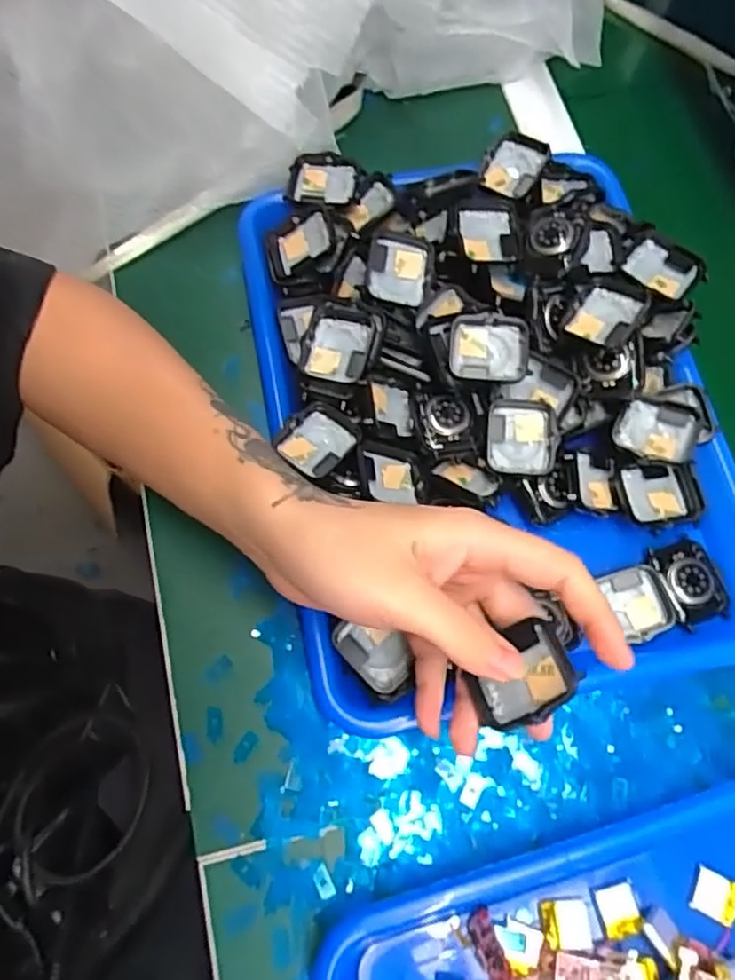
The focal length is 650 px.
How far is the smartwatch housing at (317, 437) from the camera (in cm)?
35.9
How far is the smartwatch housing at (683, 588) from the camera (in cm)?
36.4
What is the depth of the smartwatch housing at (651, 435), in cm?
37.0
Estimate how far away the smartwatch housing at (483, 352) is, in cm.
36.2
